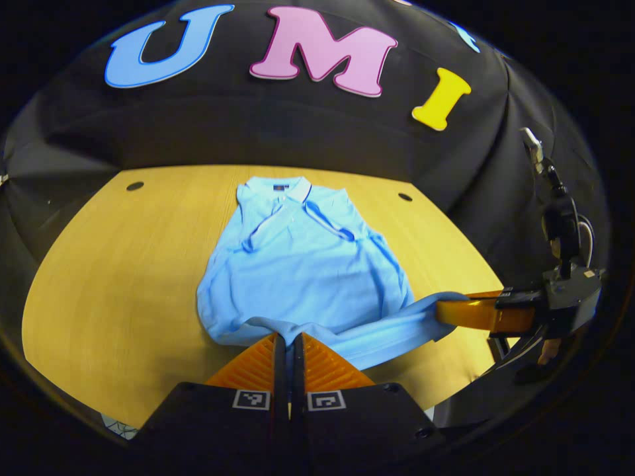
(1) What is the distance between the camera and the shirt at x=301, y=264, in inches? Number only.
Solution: 13.0
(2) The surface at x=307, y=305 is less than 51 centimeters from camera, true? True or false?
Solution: true
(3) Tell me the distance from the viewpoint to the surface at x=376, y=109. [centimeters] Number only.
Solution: 48.4
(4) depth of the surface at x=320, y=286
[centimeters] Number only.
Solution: 30.5
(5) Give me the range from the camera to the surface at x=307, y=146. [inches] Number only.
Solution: 22.6
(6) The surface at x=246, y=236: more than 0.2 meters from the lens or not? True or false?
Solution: true
